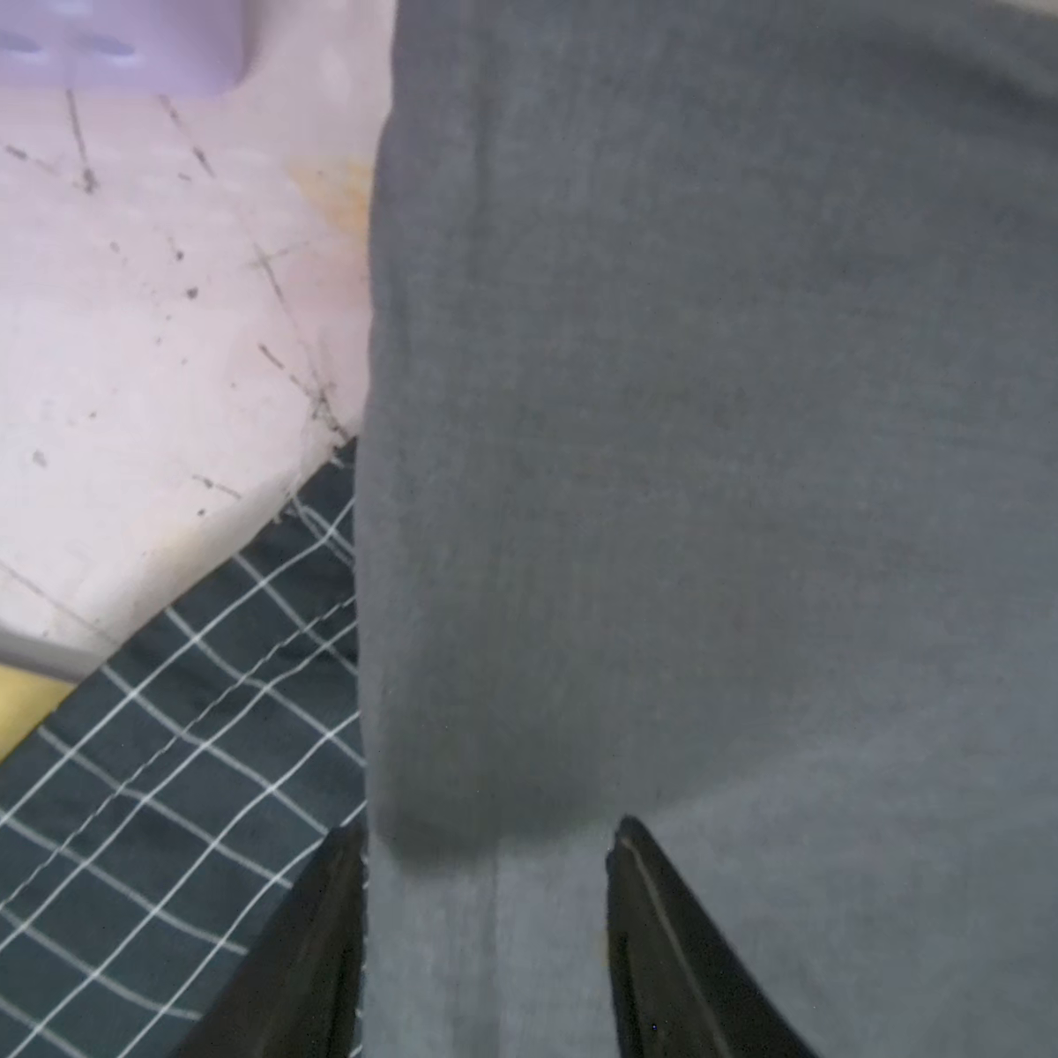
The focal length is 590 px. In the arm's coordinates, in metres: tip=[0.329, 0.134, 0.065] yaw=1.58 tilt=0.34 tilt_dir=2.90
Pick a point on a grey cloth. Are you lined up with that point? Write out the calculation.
Grey cloth: pixel (843, 457)
Going straight down, the gripper lands at: (469, 748)
Offset right in the picture ≈ 0.079 m
Offset up in the picture ≈ 0.059 m
Picture right, in the arm's axes = (cos(yaw), sin(yaw)) = (cos(1.58), sin(1.58)) = (-0.009, 1.000)
Picture up, in the arm's axes = (-sin(yaw), cos(yaw)) = (-1.000, -0.009)
Move = offset right · picture right + offset up · picture up = 0.079 · (-0.009, 1.000) + 0.059 · (-1.000, -0.009) = (-0.060, 0.078) m
New position = tip + move = (0.329, 0.134) + (-0.060, 0.078) = (0.269, 0.212) m
Length of the move = √((-0.060)² + 0.078²) = 0.098 m
Lined up (within 0.02 m)? 0.098 ≥ 0.02, so no
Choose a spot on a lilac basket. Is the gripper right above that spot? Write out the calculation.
Lilac basket: pixel (137, 46)
Going straight down, the gripper lands at: (469, 748)
Offset right in the picture ≈ -0.055 m
Offset up in the picture ≈ 0.121 m
Picture right, in the arm's axes = (cos(yaw), sin(yaw)) = (cos(1.58), sin(1.58)) = (-0.009, 1.000)
Picture up, in the arm's axes = (-sin(yaw), cos(yaw)) = (-1.000, -0.009)
Move = offset right · picture right + offset up · picture up = -0.055 · (-0.009, 1.000) + 0.121 · (-1.000, -0.009) = (-0.121, -0.056) m
New position = tip + move = (0.329, 0.134) + (-0.121, -0.056) = (0.208, 0.078) m
Length of the move = √((-0.121)² + (-0.056)²) = 0.133 m
Lined up (within 0.02 m)? 0.133 ≥ 0.02, so no
